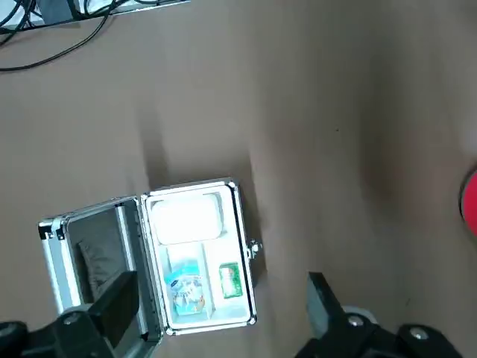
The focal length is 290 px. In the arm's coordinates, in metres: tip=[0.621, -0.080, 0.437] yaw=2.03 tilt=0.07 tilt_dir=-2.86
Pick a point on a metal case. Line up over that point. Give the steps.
Metal case: pixel (135, 223)
Where the gripper would land: (235, 202)
Error right in the image ≈ -0.168 m
Error up in the image ≈ -0.036 m
Image right, in the arm's axes = (cos(yaw), sin(yaw)) = (cos(2.03), sin(2.03)) = (-0.443, 0.896)
Image up, in the arm's axes = (-sin(yaw), cos(yaw)) = (-0.896, -0.443)
Move = error right × image right + error up × image up = -0.168 × (-0.443, 0.896) + (-0.036) × (-0.896, -0.443) = (0.107, -0.135) m
Goal = tip + move = (0.621, -0.080) + (0.107, -0.135) = (0.728, -0.215) m
Length of the move = √(0.107² + (-0.135)²) = 0.172 m
Lined up to begin with (within 0.02 m)? 0.172 ≥ 0.02, so no
